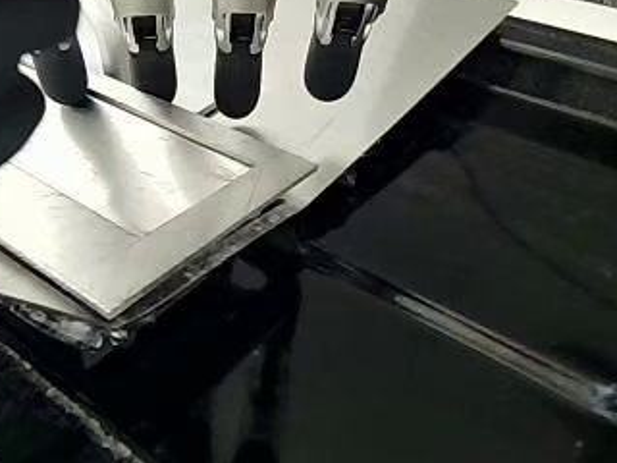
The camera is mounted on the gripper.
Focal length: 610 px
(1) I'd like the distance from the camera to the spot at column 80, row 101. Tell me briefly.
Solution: The estimated depth of the spot at column 80, row 101 from the camera is 16.7 centimeters.
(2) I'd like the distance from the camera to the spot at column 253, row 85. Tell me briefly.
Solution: The estimated depth of the spot at column 253, row 85 from the camera is 17.2 centimeters.
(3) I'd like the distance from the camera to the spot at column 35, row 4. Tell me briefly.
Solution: The estimated depth of the spot at column 35, row 4 from the camera is 5.3 centimeters.
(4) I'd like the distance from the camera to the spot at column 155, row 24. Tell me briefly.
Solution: The estimated depth of the spot at column 155, row 24 from the camera is 15.5 centimeters.
